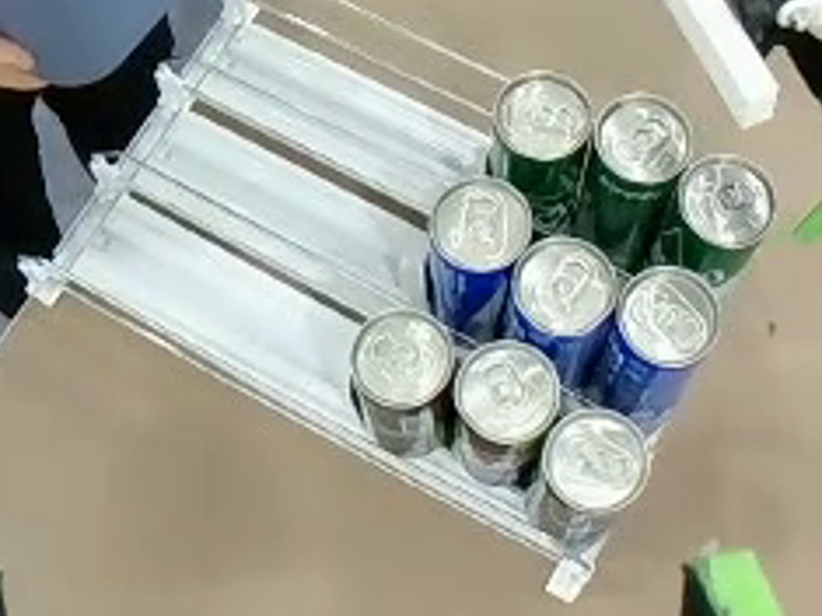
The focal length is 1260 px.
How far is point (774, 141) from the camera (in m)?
0.786
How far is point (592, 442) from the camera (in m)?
0.589
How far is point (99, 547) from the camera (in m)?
0.705
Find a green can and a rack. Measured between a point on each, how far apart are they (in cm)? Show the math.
Green can: at (641, 138), depth: about 63.5 cm
Rack: at (253, 225), depth: about 77.7 cm
Gap across the image: about 21.5 cm
Depth gap = 77.7 - 63.5 = 14.2 cm
Total distance = sqrt(gap across the image^2 + depth gap^2) = sqrt(21.5^2 + 14.2^2) = 25.8 cm
